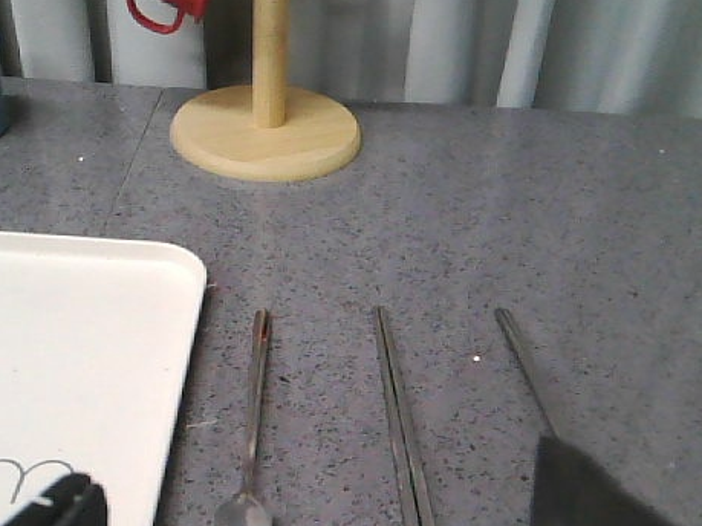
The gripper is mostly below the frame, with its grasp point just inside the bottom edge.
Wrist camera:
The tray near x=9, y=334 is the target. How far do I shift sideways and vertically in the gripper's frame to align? 16.3 centimetres to the left; 7.8 centimetres down
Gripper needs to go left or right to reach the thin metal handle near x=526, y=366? Right
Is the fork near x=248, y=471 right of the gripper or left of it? Left
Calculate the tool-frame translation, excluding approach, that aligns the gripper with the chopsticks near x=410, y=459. 4.2 centimetres to the right; 11.4 centimetres down
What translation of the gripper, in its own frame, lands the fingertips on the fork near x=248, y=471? 3.2 centimetres to the left; 11.4 centimetres down; 19.4 centimetres forward
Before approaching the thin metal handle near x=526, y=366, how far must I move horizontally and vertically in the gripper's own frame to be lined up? 11.1 centimetres to the right; 9.6 centimetres down
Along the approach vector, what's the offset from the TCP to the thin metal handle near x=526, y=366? 27.1 centimetres
